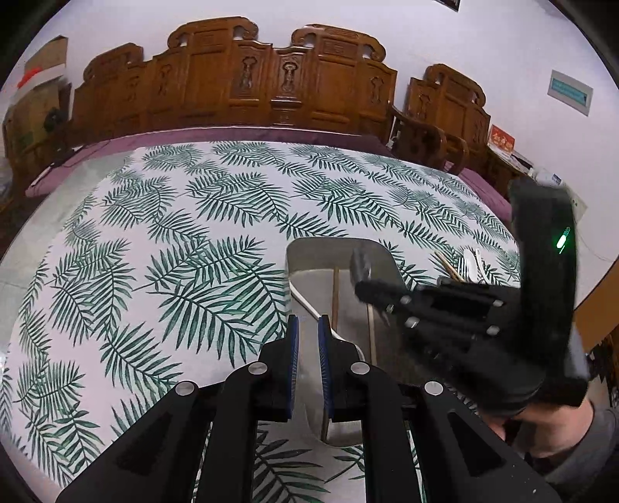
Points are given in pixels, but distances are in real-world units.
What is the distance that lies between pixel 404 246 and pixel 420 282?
76 millimetres

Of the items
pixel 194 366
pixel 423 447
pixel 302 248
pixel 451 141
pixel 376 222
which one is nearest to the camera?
pixel 423 447

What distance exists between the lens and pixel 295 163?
1.713 ft

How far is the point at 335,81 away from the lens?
1005mm

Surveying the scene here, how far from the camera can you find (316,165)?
0.534m

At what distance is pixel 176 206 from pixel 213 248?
13.7 centimetres

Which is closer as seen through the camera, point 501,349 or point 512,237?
point 501,349

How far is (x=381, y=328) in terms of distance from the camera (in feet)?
0.840

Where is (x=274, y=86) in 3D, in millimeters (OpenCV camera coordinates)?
(-185, -934, 991)

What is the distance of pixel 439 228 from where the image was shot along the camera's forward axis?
17.19 inches

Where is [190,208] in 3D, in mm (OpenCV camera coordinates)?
(-200, -92, 358)

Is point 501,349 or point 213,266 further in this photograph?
point 213,266

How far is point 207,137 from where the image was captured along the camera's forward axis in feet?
2.986

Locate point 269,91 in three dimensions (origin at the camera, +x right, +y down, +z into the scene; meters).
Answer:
(-0.211, -0.907, 1.003)

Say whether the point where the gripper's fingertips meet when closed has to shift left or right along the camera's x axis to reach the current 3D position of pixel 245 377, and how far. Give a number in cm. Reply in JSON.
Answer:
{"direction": "left", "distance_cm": 2.1}

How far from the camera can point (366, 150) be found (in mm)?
1031

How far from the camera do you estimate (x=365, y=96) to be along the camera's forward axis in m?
1.063

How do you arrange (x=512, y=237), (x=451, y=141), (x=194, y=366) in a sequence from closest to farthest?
(x=194, y=366) < (x=512, y=237) < (x=451, y=141)

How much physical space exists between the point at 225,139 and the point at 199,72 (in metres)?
0.532

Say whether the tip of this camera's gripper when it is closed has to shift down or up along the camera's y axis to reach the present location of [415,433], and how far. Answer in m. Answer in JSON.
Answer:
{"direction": "down", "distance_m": 0.018}

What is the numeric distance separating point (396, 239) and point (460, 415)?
0.357m

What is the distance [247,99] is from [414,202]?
3.480ft

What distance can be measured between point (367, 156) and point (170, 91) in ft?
3.827

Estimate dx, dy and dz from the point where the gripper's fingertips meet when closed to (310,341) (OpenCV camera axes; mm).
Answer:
(2, 46, 106)

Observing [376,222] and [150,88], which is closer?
[376,222]

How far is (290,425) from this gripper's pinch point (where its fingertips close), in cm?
11.9

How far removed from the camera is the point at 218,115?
40.70 inches
